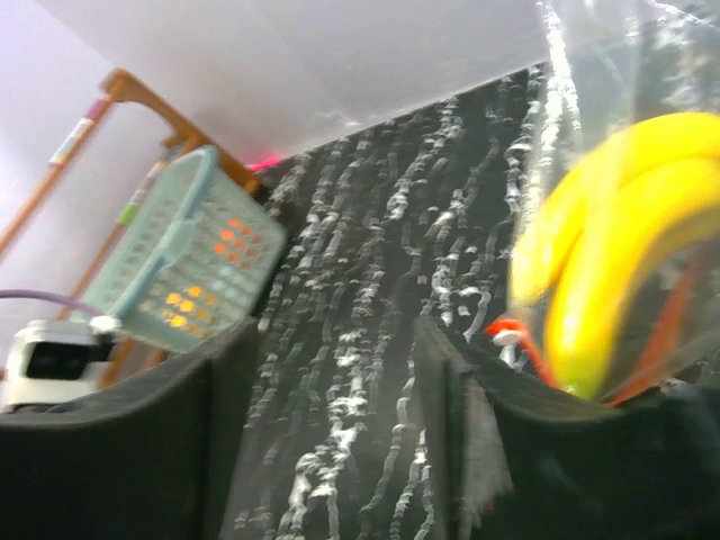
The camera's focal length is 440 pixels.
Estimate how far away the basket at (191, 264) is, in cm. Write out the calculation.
Real span ≈ 23.7 cm
Opposite edges: (144, 340), (239, 189)
Span in the image = √((239 - 144)² + (340 - 189)²) = 178 px
Depth = focal length × real span / span in the image = 440 × 23.7 / 178 = 58.6 cm
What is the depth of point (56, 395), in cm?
31.8
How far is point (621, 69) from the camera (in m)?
0.42
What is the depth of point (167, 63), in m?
0.80
